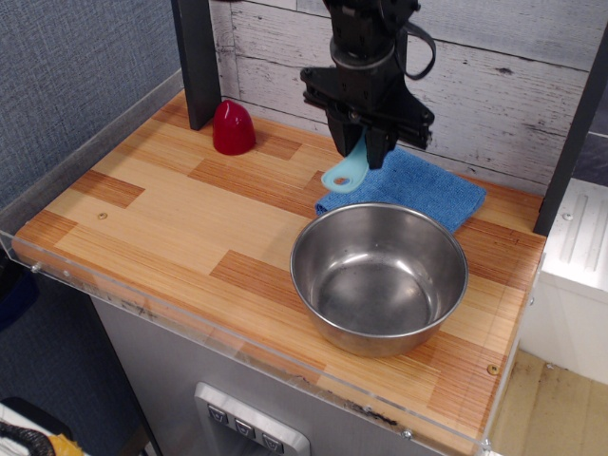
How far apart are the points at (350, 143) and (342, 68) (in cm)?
8.8
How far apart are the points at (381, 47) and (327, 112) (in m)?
0.074
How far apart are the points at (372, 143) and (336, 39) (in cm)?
8.7
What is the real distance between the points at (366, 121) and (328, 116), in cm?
2.8
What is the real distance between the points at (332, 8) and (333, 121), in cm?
9.9
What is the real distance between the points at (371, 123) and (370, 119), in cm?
0.4
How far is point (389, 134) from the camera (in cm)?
40.4
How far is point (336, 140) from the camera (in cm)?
44.1
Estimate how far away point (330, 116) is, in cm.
41.9
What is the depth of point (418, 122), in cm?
38.1
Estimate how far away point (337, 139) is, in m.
0.438
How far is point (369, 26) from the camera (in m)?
0.330
